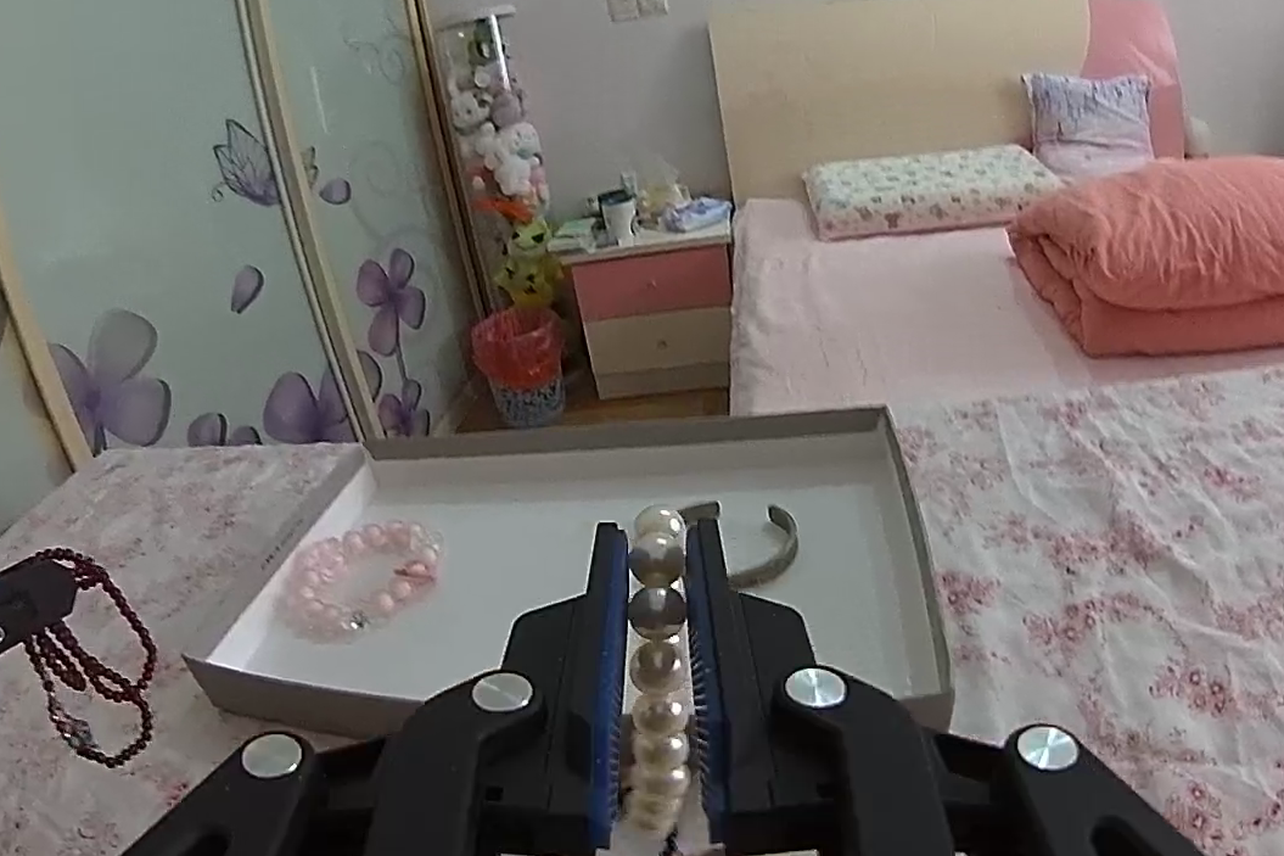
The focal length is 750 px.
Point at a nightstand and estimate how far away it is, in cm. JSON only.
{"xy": [655, 305], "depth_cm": 208.0}
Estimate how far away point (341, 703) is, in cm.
25.8
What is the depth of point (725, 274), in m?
2.01
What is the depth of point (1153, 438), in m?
0.37
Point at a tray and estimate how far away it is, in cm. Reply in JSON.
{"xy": [512, 508], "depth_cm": 42.4}
